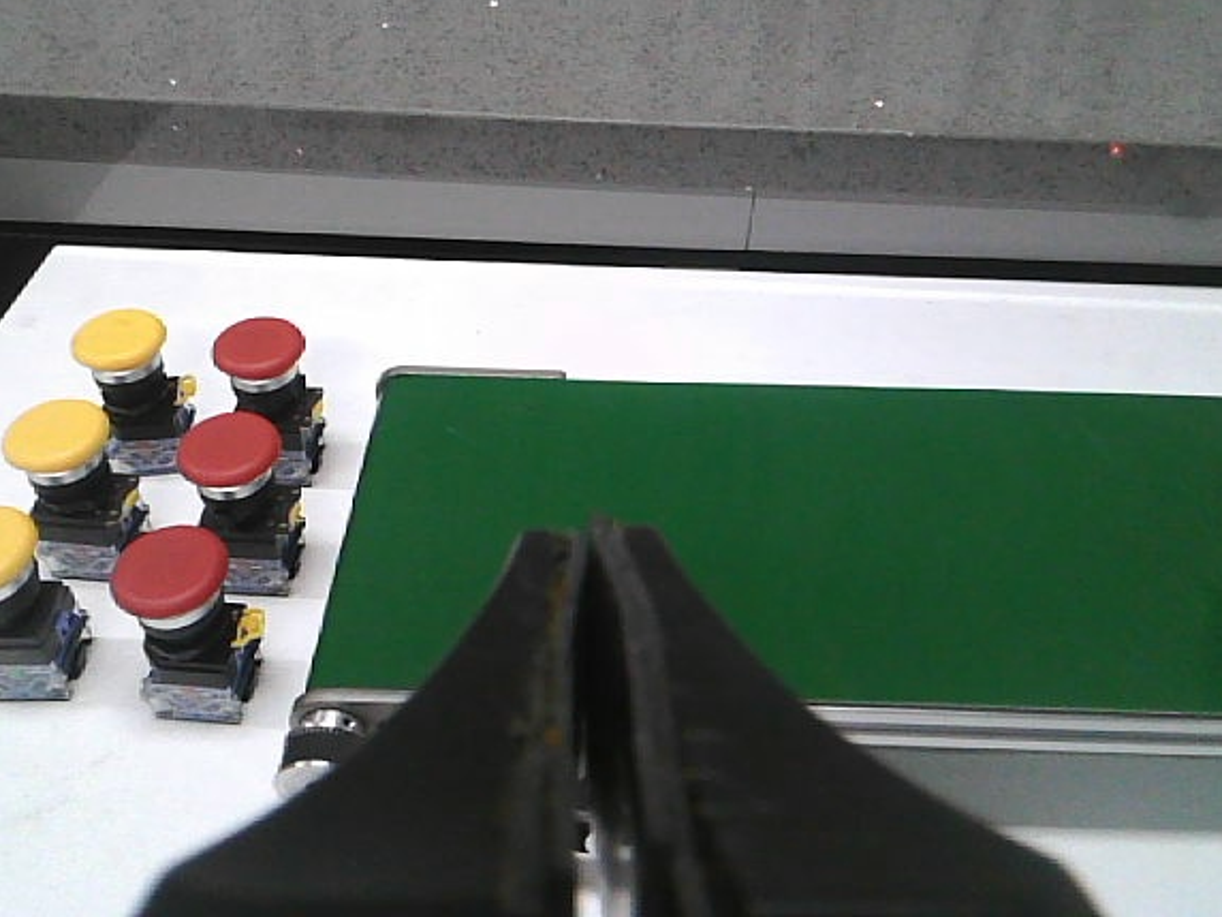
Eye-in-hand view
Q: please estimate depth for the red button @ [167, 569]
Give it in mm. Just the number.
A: 356
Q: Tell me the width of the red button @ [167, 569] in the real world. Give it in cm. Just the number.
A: 3.7
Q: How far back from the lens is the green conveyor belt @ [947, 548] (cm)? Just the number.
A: 37.4
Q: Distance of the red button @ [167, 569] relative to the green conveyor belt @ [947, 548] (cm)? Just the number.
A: 27.0
